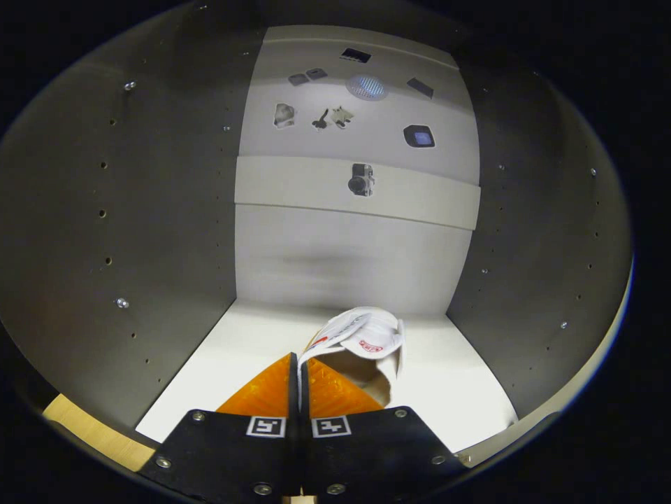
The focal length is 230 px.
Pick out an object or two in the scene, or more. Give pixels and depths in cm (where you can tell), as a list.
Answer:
- shoe cabinet (127,231): 9.9 cm
- white shoe (368,339)

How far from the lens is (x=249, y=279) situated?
311mm

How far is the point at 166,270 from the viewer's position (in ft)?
0.48

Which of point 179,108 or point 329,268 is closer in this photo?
point 179,108

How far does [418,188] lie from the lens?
28.2 cm

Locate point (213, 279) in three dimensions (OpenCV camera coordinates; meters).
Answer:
(-0.141, 0.036, 0.238)

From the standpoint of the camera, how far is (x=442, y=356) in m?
0.23

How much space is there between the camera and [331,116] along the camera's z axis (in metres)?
0.26

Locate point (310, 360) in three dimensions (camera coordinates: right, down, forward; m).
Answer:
(-0.014, 0.078, 0.129)

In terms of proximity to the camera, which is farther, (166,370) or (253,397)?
(166,370)

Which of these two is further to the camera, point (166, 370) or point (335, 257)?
point (335, 257)

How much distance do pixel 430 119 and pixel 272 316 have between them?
39.5 cm

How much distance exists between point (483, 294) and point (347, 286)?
0.637 feet

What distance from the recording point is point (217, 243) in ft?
0.79

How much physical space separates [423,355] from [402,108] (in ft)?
1.22

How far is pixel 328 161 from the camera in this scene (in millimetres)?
270

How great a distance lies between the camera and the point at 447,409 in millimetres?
147

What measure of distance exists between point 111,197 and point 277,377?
154 millimetres
